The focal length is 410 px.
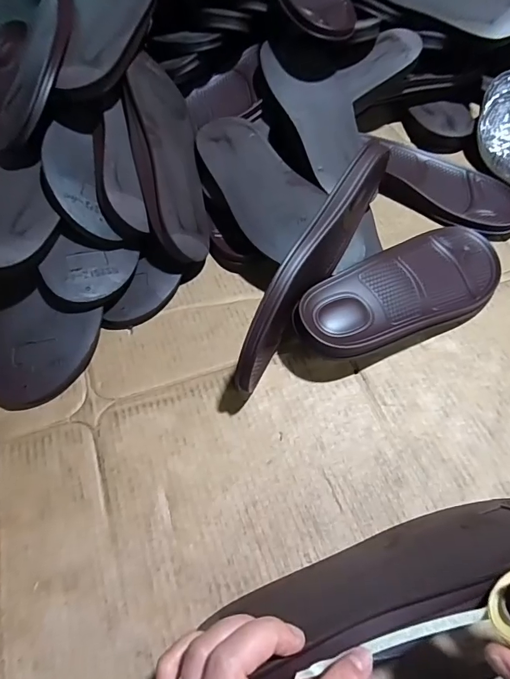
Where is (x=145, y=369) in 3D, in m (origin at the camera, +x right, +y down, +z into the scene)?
(-0.104, 0.028, 0.389)

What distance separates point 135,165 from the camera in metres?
0.426

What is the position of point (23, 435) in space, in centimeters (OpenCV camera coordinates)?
(-20.0, 8.3, 35.4)

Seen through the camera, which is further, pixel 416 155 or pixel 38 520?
pixel 416 155

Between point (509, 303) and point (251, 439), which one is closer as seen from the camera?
point (251, 439)

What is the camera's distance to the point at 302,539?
1.009 feet

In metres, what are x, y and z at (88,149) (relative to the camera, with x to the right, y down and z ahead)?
(-0.173, -0.197, 0.425)

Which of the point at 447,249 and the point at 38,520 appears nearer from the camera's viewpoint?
the point at 38,520

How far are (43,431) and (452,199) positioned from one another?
0.518 m

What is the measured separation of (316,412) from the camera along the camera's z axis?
360mm

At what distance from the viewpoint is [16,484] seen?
1.078 ft

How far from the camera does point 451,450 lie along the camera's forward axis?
0.341 metres

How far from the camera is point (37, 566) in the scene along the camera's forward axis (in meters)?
0.297

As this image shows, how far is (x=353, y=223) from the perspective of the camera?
40.3 centimetres

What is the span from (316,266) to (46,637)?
345 millimetres

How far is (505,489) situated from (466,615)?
0.152 meters

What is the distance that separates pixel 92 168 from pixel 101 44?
123 millimetres

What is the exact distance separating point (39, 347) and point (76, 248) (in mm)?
103

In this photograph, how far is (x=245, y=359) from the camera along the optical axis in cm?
31.4

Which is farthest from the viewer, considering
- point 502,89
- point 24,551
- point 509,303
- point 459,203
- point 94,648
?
point 502,89

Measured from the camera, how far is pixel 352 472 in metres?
0.334

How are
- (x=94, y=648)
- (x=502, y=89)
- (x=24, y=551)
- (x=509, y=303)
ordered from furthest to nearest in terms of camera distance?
1. (x=502, y=89)
2. (x=509, y=303)
3. (x=24, y=551)
4. (x=94, y=648)

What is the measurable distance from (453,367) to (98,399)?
328 millimetres
